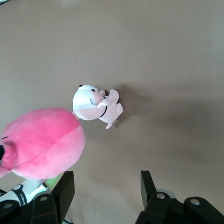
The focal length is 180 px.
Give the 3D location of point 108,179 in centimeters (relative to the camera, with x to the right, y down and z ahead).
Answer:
(-1.5, 30.0, 80.2)

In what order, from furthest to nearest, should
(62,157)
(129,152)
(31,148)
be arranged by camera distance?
(129,152) > (62,157) > (31,148)

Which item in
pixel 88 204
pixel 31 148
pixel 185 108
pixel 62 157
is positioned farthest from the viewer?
pixel 88 204

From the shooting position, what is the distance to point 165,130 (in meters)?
0.599

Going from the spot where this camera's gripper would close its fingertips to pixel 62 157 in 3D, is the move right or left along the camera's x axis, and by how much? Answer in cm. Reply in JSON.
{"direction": "left", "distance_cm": 9.9}

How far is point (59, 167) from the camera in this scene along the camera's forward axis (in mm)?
392

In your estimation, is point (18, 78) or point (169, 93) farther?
point (18, 78)

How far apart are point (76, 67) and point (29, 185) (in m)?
0.764

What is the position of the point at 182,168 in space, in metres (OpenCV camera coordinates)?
(0.240, 0.191, 0.601)

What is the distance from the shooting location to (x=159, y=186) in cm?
66.7

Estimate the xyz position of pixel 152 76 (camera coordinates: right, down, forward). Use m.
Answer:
(0.130, -0.113, 0.577)

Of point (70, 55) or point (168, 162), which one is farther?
point (70, 55)

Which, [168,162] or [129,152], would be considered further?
[129,152]

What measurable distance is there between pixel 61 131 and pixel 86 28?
1.465 feet

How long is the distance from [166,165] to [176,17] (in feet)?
1.559

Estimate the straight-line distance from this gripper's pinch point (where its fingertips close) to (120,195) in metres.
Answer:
0.698

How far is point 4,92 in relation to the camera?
1079mm

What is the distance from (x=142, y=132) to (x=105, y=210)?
1.573 feet

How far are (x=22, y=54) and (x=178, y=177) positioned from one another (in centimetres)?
88.9

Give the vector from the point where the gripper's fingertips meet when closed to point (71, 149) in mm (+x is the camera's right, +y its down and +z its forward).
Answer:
(-84, 21, 230)

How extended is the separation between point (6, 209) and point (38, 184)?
1096 mm

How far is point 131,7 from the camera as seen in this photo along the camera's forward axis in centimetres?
55.5

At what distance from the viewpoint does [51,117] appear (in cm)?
39.1

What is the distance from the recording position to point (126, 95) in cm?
64.5

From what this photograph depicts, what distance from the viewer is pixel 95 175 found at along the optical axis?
841 millimetres

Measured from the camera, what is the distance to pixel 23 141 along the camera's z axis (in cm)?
35.7

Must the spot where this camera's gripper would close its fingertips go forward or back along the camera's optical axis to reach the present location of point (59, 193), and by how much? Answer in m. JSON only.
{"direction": "back", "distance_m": 0.041}
